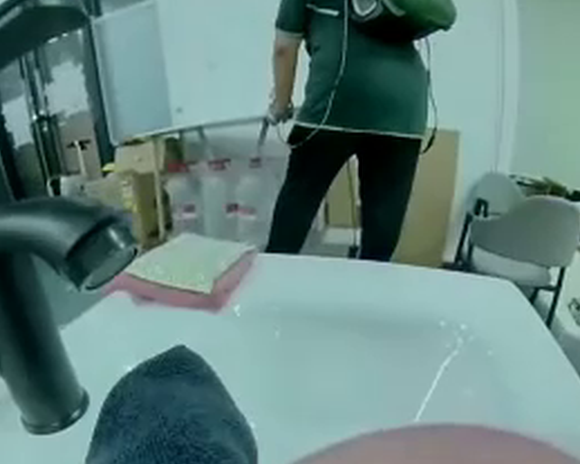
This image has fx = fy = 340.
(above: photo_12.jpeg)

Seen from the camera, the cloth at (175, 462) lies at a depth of 7 cm.
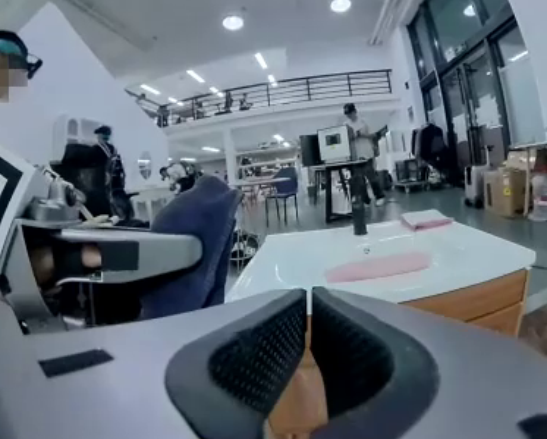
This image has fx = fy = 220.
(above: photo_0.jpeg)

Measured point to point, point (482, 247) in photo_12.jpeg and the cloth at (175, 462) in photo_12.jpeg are 165 cm apart.
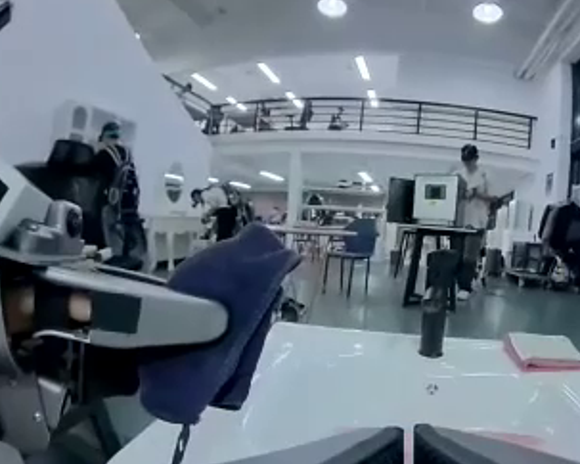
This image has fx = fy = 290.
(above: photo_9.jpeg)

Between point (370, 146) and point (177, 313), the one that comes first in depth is point (177, 313).
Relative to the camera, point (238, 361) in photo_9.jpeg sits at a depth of 18 cm.
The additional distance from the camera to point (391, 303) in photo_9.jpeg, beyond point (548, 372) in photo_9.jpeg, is 229 cm.
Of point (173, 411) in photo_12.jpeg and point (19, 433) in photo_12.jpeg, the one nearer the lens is point (173, 411) in photo_12.jpeg.
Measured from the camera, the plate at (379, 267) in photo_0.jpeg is 45 cm away.
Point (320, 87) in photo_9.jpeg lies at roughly 592 cm from the camera.
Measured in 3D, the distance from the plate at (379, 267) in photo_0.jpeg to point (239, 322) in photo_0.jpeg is 44 cm.
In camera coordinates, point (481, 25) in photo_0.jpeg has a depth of 163 cm.
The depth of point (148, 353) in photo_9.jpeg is 17 cm.
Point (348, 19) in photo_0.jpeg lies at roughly 406 cm from the camera.
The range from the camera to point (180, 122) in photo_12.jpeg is 268 cm.
